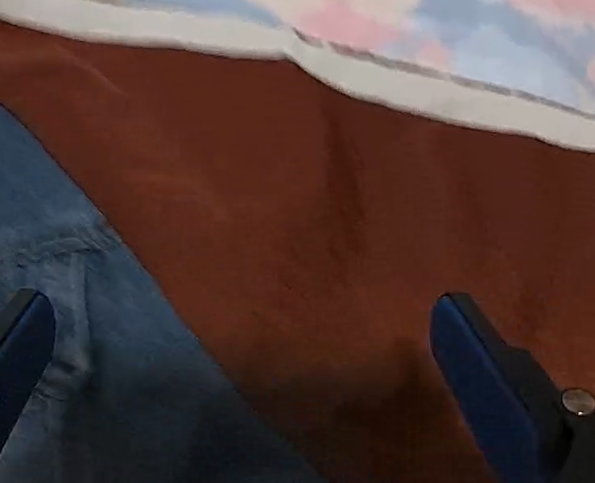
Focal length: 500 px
Prompt: How far is the brown cloth near (361, 195) from where the picture was taken? Roughly is fine. Don't use digits.
Response: One hundred ninety-nine millimetres

Prompt: From where the camera sits, does the surface at (6, 336) lie nearer than the surface at (55, 365)? Write 1 for yes and 0 for no.
Response: 1

Prompt: Along the viewing direction, how far away is the surface at (130, 258)? Roughly is fine. Don't use digits.
Response: One hundred sixty-six millimetres

Prompt: what is distance of the surface at (72, 285) to the camera
Roughly is fine. Don't use digits.
Response: One hundred sixty-two millimetres

Prompt: Need the closer of the surface at (325, 117) and the surface at (106, 458) to the camera.
Response: The surface at (106, 458)

Prompt: Give me the range from the camera to the surface at (291, 130). Roughly is fine. Don't use digits.
Response: Two hundred seven millimetres

Prompt: How far would I have to move to get from the brown cloth near (361, 195) to the surface at (55, 365) in a straight line? Roughly is fine. Don't use digits.
Response: One hundred thirty-three millimetres

Prompt: What distance separates the surface at (106, 458) from the surface at (325, 117)? Roughly is fine. Don't use digits.
Response: One hundred sixty-two millimetres

